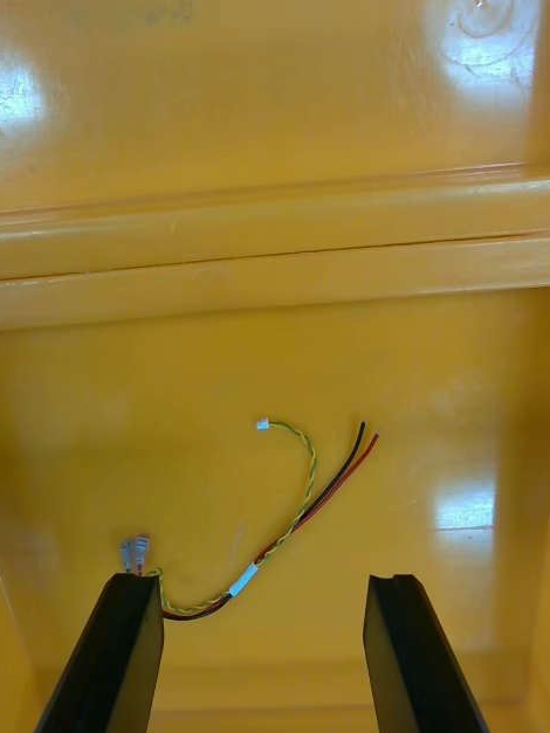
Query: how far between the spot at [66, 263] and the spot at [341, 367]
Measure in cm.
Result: 12.6 cm
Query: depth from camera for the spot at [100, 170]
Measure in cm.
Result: 18.5 cm
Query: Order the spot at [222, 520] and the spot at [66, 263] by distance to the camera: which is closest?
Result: The spot at [66, 263]
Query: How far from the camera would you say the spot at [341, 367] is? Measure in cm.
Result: 21.4 cm
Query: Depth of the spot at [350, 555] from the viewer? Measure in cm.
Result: 25.1 cm
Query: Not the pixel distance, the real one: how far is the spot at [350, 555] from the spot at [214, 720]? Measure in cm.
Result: 15.2 cm
